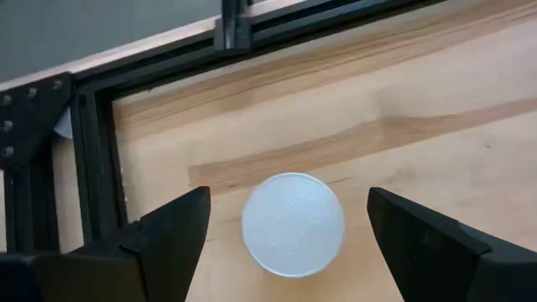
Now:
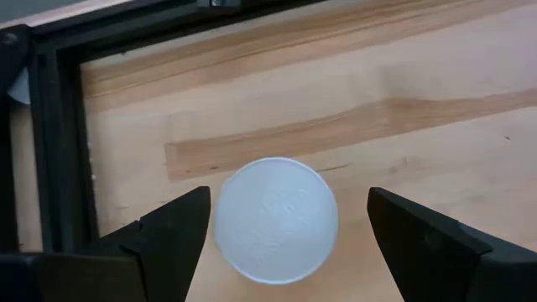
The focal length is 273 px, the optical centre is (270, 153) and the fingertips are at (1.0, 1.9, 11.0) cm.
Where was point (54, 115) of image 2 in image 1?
[92, 146]
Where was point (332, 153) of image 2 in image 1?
[336, 167]
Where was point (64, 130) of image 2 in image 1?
[101, 159]
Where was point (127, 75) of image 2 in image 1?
[153, 108]
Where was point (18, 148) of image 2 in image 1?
[59, 176]
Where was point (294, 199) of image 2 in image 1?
[306, 204]
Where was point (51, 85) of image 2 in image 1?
[90, 121]
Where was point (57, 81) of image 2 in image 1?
[95, 117]
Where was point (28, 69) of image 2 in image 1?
[70, 108]
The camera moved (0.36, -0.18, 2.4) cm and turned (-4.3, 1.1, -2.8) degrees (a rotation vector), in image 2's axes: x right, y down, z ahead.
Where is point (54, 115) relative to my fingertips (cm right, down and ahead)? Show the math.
Same point in image 1: (92, 146)
Lens distortion: small
Corrected for the turn = (92, 146) rotated by (4.3, -1.1, 2.8) degrees = (84, 116)
Parallax in x = 84 - 54 = 30 px
Pixels from centre = 84 - 270 = -186 px
Depth = (focal length · move right - pixels from centre · move ahead) / parallax = (273 · 0.36 - (-186) · 2.4) / 30 = (98.28 - (-446.4)) / 30 = 544.68 / 30 = 18.2 cm
Right of the camera ≈ -14.7 cm
Down from the camera ≈ -2.6 cm
Offset = (right, down, depth) - fingertips = (-14.7, -2.6, 18.2) - (1.0, 1.9, 11.0) = (-15.7, -4.5, 7.2) cm
Is that point where the fingertips would close? no
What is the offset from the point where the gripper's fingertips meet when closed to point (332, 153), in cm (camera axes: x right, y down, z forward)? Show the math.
Same point in image 1: (336, 167)
Lens distortion: small
Corrected for the turn = (336, 167) rotated by (4.3, -1.1, 2.8) degrees = (330, 150)
Parallax in y = 150 - 153 = -3 px, too small to triangulate
Depth by eye ≈ 16.7 cm
Right of the camera = (x - centre x) · depth / focal length = (332 - 270) · 16.7 / 273 = 3.8 cm
Down from the camera = (y - centre y) · depth / focal length = (153 - 153) · 16.7 / 273 = 0.0 cm
Offset = (right, down, depth) - fingertips = (3.8, 0.0, 16.7) - (1.0, 1.9, 11.0) = (2.8, -1.9, 5.7) cm
Is that point where the fingertips would close? no
